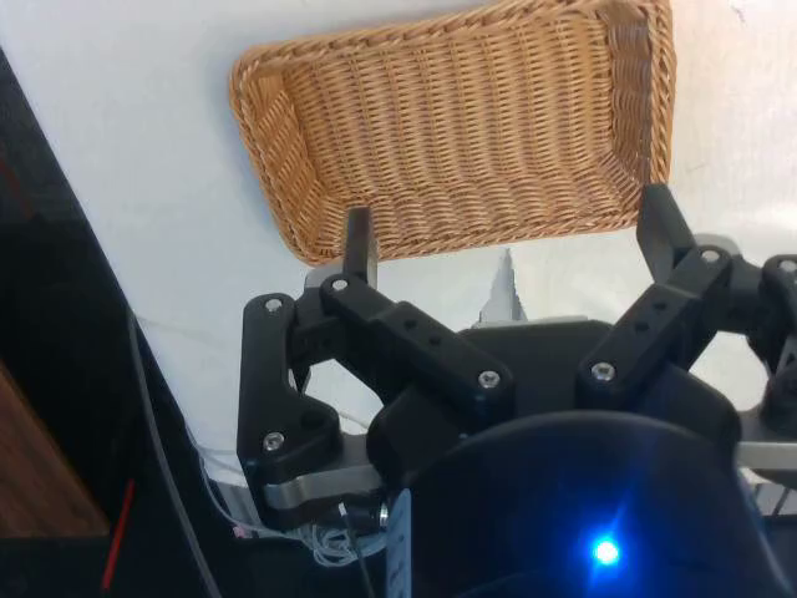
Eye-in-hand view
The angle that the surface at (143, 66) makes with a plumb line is 90°.
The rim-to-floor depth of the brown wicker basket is 0.053 metres.
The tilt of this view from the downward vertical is 45°.
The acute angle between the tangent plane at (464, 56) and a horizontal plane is 3°.
